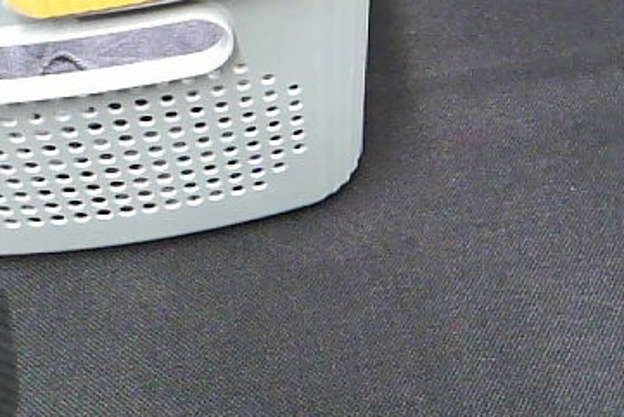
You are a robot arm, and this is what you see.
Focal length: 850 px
To put the gray cloth at pixel (185,38) at the gray perforated laundry basket at pixel (239,130), which way in the frame must it move? Select up or down.
a: up
b: down
b
In what sideways direction, relative to this photo, does the gray cloth at pixel (185,38) have to be moved to line up with the gripper?
a: left
b: right
b
i'm wondering: would 60 centimeters forward leave the fingertips short of the gray perforated laundry basket at pixel (239,130)?
a: No
b: Yes
a
In image terms, is the needed movement of the gray perforated laundry basket at pixel (239,130) to the left or to the right to align it with the gripper?
a: left
b: right
b
